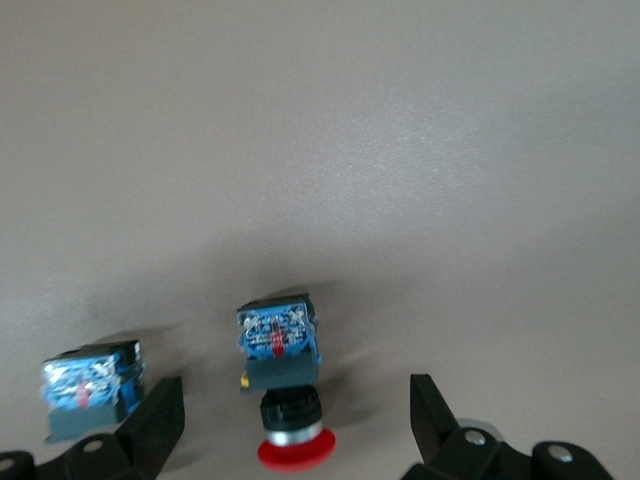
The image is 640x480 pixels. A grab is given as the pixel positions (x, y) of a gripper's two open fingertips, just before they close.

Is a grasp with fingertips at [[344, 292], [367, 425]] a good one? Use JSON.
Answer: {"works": false, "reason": "misses"}

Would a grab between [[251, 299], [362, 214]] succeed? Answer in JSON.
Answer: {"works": false, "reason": "finger_hits_object"}

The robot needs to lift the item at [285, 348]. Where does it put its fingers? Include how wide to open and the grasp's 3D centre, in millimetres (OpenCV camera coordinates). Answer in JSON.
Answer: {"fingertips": [[228, 341], [337, 329]], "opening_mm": 57, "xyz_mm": [-21, 49, 201]}

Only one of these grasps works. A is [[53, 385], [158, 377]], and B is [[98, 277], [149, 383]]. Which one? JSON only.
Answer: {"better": "A", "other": "finger_hits_object"}

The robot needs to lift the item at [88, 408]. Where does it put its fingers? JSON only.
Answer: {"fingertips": [[82, 324], [125, 432]]}

